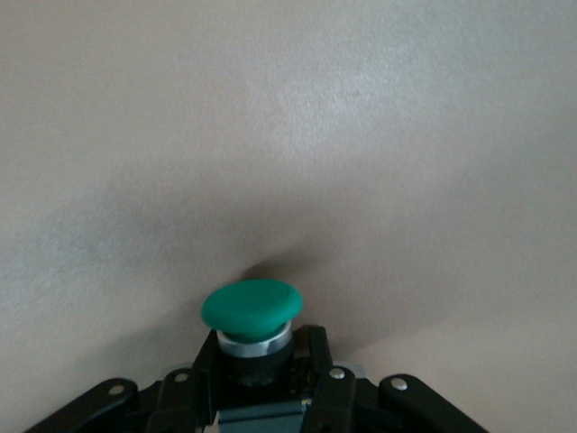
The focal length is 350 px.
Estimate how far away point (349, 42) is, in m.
0.136
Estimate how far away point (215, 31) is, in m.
0.136
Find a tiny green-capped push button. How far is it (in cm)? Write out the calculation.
Location: (249, 310)
Edges: (202, 311), (299, 311)
Apparent size = 299 − 202 = 97 px
True size ≈ 3.6 cm
Distance from the camera = focal length × true size / apparent size = 350 × 3.6 / 97 = 13.0 cm
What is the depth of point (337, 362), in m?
0.159
